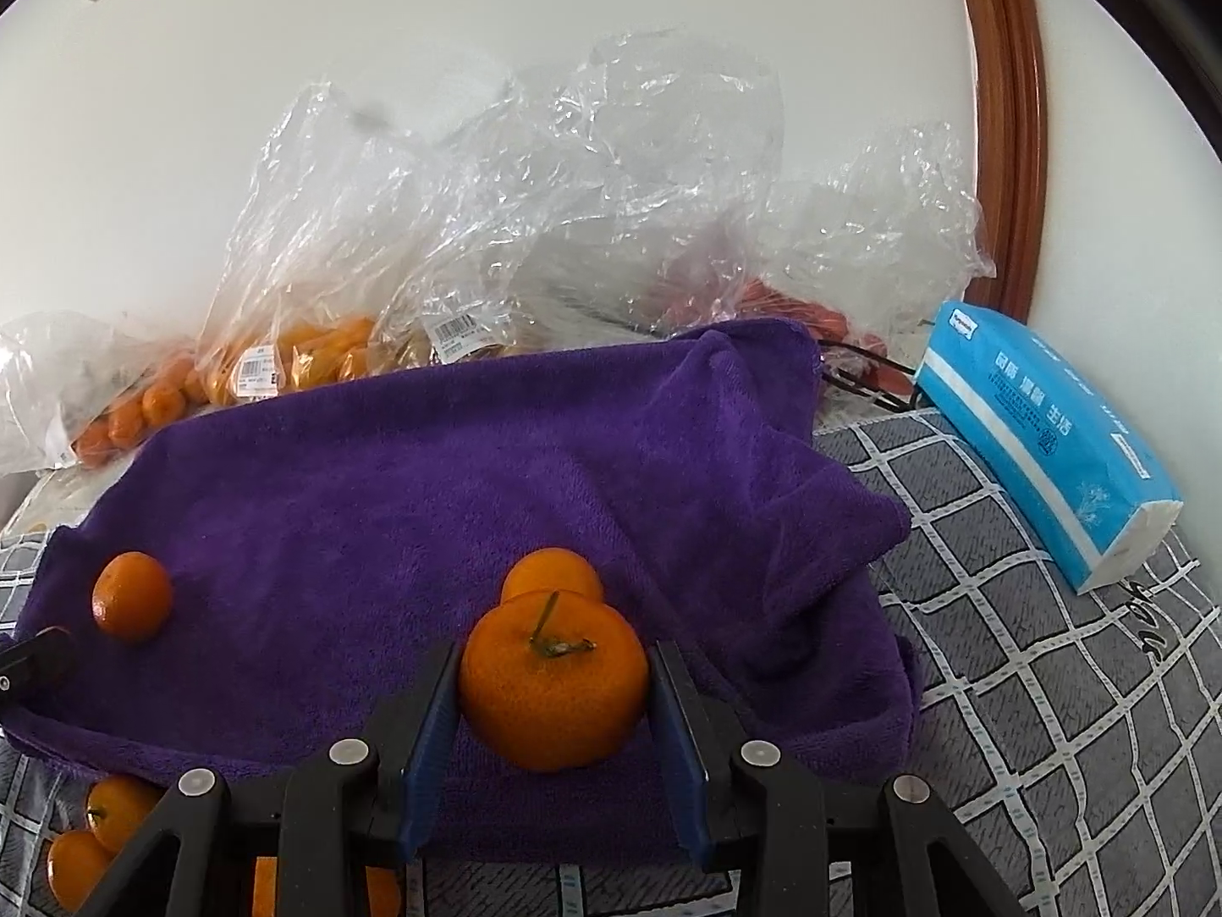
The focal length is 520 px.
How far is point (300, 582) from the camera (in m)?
0.193
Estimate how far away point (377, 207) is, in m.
0.294
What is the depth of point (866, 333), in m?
0.276
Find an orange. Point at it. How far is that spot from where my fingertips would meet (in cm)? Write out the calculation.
Where the fingertips would meet: pixel (559, 666), depth: about 12.9 cm
Orange: pixel (552, 665), depth: about 10.1 cm
Forward = object depth - fingertip depth = 10.1 - 12.9 = -2.8 cm
Right of the fingertips: about -0.2 cm
Down from the fingertips: about -0.8 cm
Total distance = sqrt(forward^2 + right^2 + down^2) = sqrt((-2.8)^2 + (-0.2)^2 + (-0.8)^2) = 2.9 cm
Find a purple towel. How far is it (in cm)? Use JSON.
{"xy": [335, 531], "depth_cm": 21.3}
